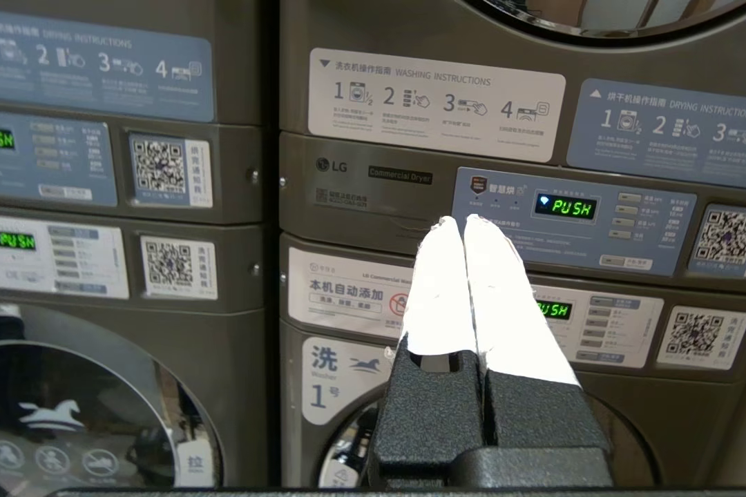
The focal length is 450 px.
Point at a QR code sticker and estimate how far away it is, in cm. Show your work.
Pixel: (725, 240)
Edge pixels: (724, 262), (731, 211)
Size in pixels = √((731 - 724)² + (262 - 211)²) = 51 px
Physical size ≈ 6.4 cm
Depth = focal length · physical size / size in pixels = 450 · 6.4 / 51 = 56.5 cm
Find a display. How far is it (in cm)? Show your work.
Pixel: (557, 206)
Edge pixels: (535, 203), (595, 210)
Size in pixels = √((595 - 535)² + (210 - 203)²) = 60 px
Physical size ≈ 7.1 cm
Depth = focal length · physical size / size in pixels = 450 · 7.1 / 60 = 53.2 cm
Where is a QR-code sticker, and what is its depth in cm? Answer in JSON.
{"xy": [704, 333], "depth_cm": 59.6}
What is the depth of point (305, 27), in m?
0.500
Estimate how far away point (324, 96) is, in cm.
51.9
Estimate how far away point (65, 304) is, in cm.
63.1
